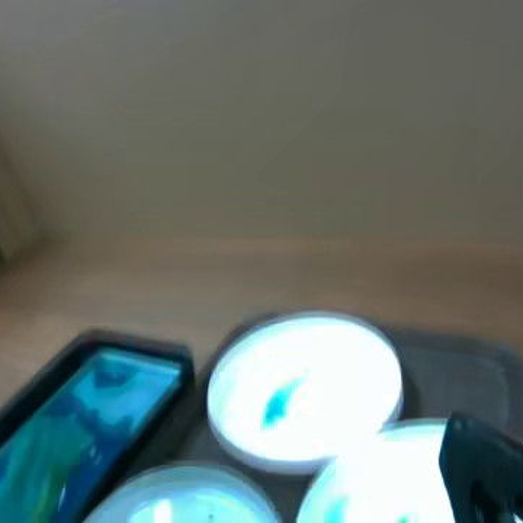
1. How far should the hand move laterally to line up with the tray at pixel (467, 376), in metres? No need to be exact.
Right by 0.23 m.
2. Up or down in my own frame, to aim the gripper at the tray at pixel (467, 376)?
Down.
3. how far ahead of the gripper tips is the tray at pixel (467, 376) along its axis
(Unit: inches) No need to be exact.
About 11 in.
